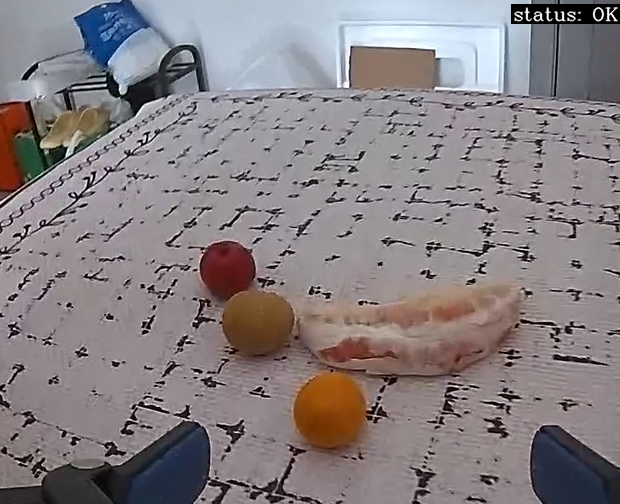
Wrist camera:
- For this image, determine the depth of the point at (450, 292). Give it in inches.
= 9
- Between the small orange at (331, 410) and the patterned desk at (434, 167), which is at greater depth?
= patterned desk
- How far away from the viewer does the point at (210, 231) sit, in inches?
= 13
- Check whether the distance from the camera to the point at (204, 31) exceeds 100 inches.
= nope
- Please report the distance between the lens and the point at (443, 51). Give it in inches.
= 63
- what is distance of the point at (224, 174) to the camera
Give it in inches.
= 15
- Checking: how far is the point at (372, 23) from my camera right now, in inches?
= 65
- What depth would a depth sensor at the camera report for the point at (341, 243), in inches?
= 12
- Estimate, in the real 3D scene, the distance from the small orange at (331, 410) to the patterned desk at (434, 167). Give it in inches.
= 8
